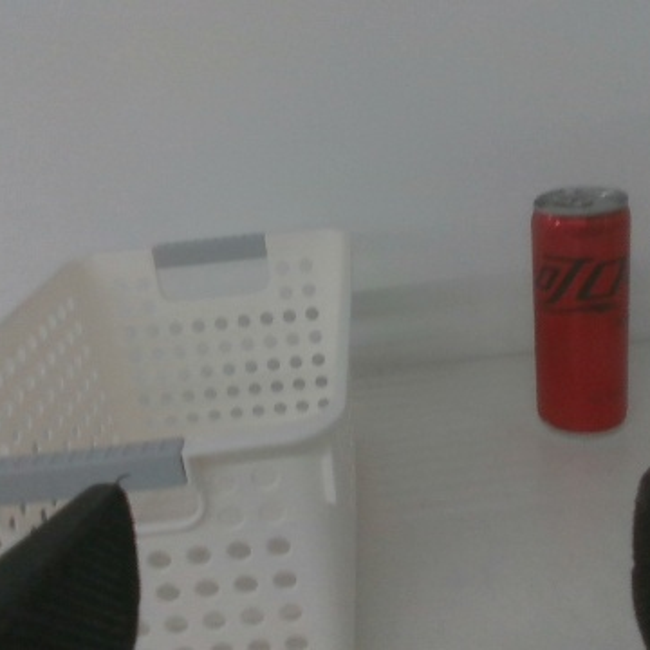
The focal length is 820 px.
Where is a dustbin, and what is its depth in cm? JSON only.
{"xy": [235, 363], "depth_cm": 54.4}
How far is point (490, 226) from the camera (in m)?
0.608
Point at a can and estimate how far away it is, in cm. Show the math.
Pixel: (580, 307)
Endpoints: (535, 310), (627, 310)
Size in the image = 627 - 535 = 92 px
True size ≈ 5.3 cm
Depth = focal length * true size / size in the image = 820 * 5.3 / 92 = 47.2 cm
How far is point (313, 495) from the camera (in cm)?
29.6
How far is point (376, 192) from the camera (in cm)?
59.4
